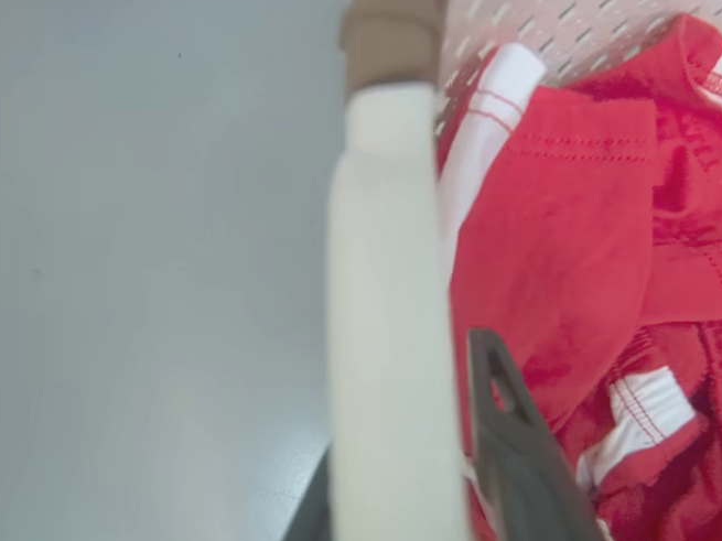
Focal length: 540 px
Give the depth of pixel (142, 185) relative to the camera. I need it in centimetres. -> 18.6
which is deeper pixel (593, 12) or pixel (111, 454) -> pixel (111, 454)
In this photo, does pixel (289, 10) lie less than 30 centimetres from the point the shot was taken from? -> yes
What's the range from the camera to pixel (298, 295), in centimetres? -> 19.0
